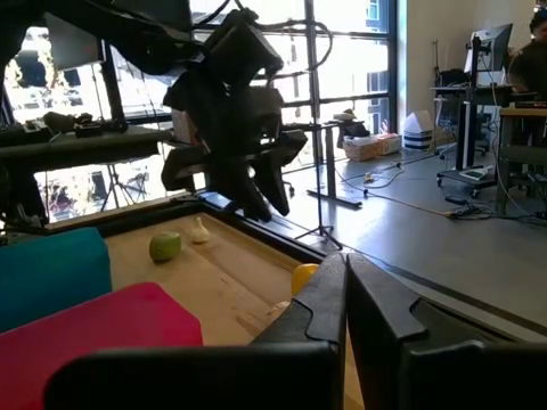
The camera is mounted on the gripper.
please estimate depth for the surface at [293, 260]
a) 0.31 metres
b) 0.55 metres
b) 0.55 metres
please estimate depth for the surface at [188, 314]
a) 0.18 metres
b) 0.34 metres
b) 0.34 metres
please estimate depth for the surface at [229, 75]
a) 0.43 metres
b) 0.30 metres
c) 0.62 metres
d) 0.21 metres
a) 0.43 metres
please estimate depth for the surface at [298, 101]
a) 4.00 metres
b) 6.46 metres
a) 4.00 metres
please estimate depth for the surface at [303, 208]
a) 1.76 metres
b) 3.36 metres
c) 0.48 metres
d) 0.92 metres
b) 3.36 metres
